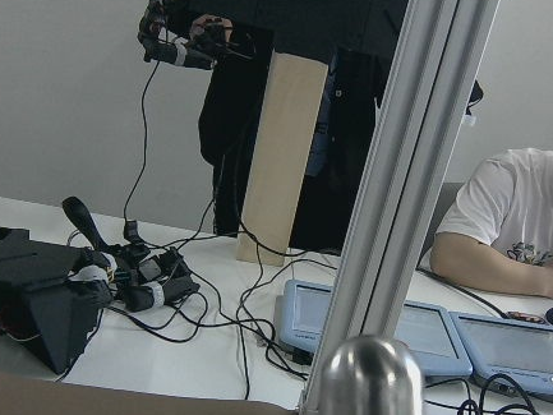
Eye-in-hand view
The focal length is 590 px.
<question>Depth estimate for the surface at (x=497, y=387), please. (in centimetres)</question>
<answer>86 centimetres</answer>
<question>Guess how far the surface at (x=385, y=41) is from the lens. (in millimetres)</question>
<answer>1056 millimetres</answer>
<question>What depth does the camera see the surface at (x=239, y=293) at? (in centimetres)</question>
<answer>103 centimetres</answer>
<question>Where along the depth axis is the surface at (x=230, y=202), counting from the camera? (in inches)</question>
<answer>52 inches</answer>
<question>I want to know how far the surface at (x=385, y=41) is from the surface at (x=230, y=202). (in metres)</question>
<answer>0.48 metres</answer>
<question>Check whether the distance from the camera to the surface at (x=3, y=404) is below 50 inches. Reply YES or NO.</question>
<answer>YES</answer>
